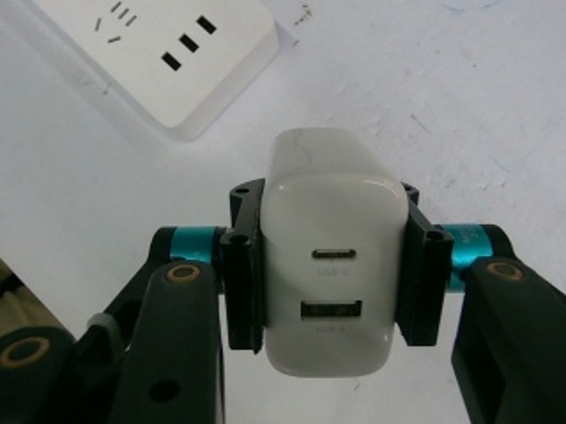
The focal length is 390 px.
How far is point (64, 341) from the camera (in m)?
0.058
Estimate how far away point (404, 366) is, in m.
0.216
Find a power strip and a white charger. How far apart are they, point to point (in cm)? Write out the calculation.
Power strip: at (183, 50), depth ≈ 21.0 cm
White charger: at (333, 216), depth ≈ 8.4 cm
Difference across the image ≈ 11.1 cm
Depth difference = 21.0 - 8.4 = 12.6 cm
Distance = √(difference across the image² + depth difference²) = √(11.1² + 12.6²) = 16.8 cm
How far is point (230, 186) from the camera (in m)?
0.232
